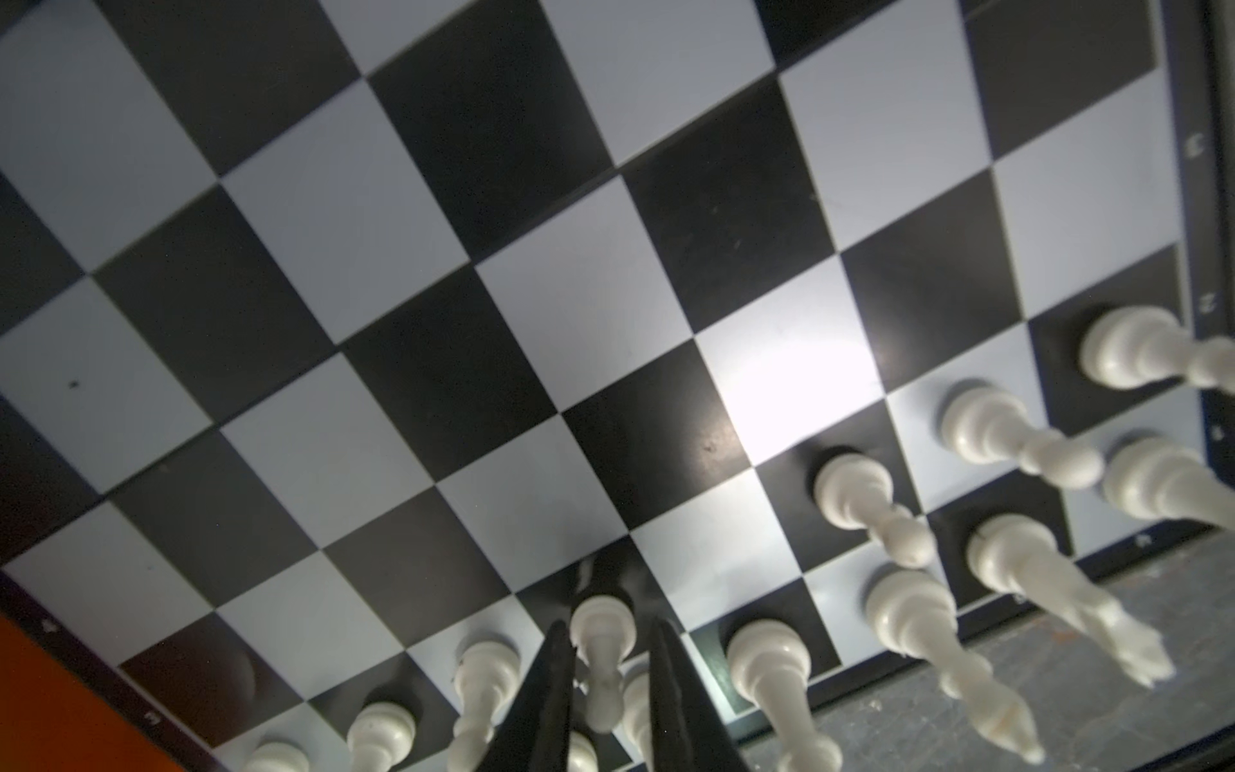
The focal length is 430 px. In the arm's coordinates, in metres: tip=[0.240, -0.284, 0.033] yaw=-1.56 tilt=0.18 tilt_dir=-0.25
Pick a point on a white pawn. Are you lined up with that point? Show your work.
White pawn: pixel (602, 621)
Where the gripper would land: (609, 643)
Gap right in the image ≈ -0.002 m
Gap up in the image ≈ 0.000 m
Image right, in the arm's axes = (cos(yaw), sin(yaw)) = (cos(-1.56), sin(-1.56)) = (0.011, -1.000)
Image up, in the arm's axes = (-sin(yaw), cos(yaw)) = (1.000, 0.011)
Move = gap right · image right + gap up · image up = -0.002 · (0.011, -1.000) + 0.000 · (1.000, 0.011) = (0.000, 0.002) m
New position = tip + move = (0.240, -0.284) + (0.000, 0.002) = (0.240, -0.282) m
Length of the move = √(0.000² + 0.002²) = 0.002 m
Lined up (within 0.02 m)? 0.002 < 0.02, so yes
